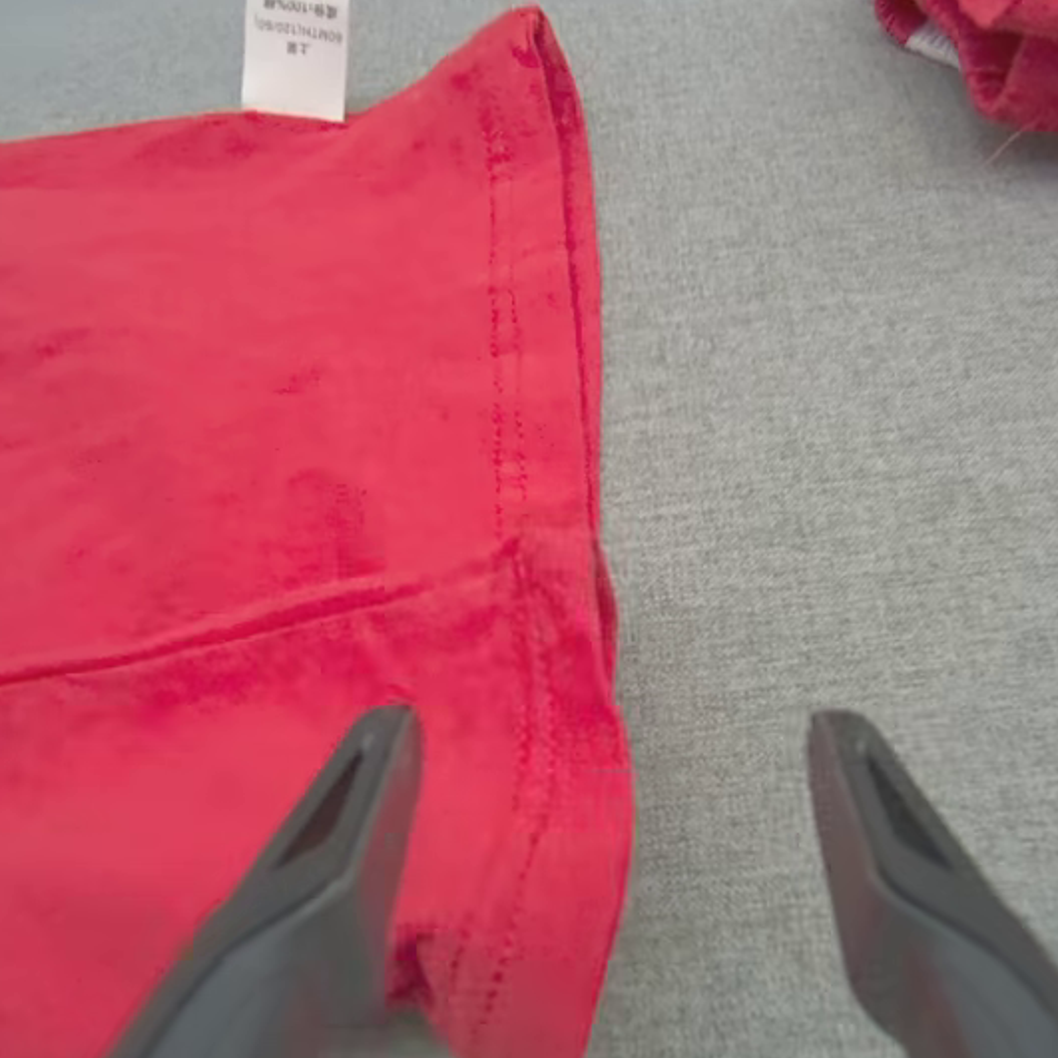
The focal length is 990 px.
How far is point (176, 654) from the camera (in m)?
0.173
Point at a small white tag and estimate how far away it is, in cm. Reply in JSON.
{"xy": [297, 6], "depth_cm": 24.2}
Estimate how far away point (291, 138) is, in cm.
25.1
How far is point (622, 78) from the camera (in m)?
0.261
